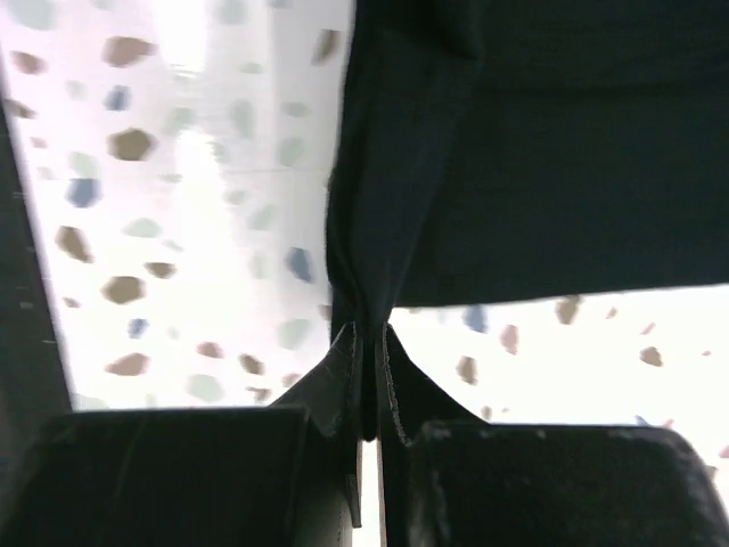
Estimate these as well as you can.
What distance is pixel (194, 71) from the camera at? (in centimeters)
Somewhere near 20.5 cm.
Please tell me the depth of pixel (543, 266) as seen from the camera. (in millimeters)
249 mm.
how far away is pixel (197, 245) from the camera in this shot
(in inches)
8.8 in.
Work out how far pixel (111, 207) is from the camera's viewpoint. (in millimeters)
213 mm or so.
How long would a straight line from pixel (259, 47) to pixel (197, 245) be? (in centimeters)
Straight line: 9.9 cm.
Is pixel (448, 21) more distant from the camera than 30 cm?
no
